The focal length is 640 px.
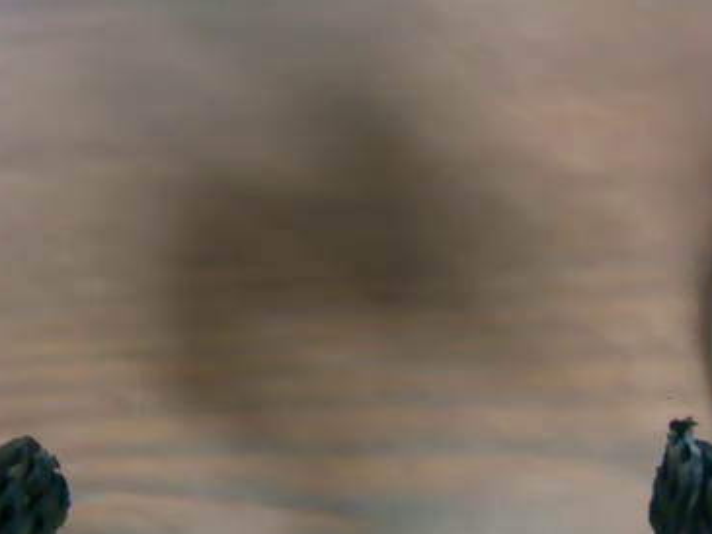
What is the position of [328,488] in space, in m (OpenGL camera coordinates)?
(-0.009, -0.071, -0.206)

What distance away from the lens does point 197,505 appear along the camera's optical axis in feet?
0.67

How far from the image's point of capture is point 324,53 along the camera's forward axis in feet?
0.81

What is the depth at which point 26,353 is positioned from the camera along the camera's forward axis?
0.719 ft

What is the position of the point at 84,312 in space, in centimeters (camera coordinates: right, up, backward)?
(-9.5, -1.6, -22.3)

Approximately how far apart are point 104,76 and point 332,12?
0.307ft

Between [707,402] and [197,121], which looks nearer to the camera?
[707,402]

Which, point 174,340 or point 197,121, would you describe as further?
point 197,121

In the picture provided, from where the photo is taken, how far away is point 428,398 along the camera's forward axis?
0.21 meters

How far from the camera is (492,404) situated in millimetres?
211

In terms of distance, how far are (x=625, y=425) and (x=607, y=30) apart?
5.96 inches

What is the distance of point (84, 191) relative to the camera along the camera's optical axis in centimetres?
23.4

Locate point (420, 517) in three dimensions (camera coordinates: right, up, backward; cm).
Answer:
(2.1, -8.0, -20.3)

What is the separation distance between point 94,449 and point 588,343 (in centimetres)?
16.9

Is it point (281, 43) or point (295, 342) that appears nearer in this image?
point (295, 342)

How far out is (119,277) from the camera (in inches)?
8.87

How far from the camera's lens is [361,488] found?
206 millimetres

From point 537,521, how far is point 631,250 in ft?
0.32

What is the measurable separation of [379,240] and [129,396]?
101 mm

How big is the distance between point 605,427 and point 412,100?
0.14 metres

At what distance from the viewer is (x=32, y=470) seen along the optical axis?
3.68 inches
